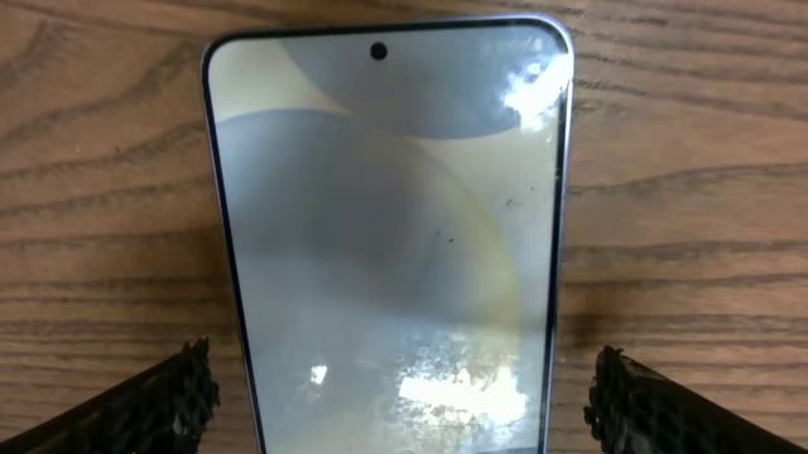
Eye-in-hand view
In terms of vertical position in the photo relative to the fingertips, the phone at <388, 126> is further up.
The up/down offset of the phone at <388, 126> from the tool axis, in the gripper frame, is 5 centimetres up.
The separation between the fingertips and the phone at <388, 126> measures 6 centimetres.
